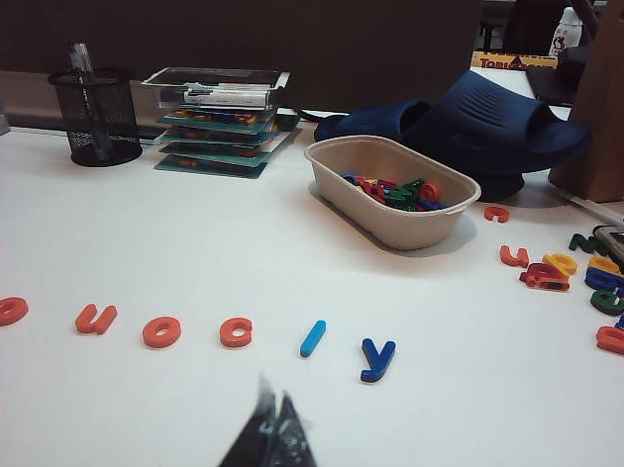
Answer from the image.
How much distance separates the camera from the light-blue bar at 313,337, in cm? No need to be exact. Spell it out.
Thirty-one centimetres

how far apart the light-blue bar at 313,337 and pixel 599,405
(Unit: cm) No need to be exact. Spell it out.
Eighteen centimetres

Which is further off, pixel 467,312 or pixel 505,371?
Pixel 467,312

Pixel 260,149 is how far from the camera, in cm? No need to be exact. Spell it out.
Fifty-seven centimetres

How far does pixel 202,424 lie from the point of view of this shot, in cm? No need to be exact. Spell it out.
Twenty-five centimetres

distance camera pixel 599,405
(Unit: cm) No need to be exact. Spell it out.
Twenty-seven centimetres

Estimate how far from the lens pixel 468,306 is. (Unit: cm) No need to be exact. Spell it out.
Thirty-five centimetres

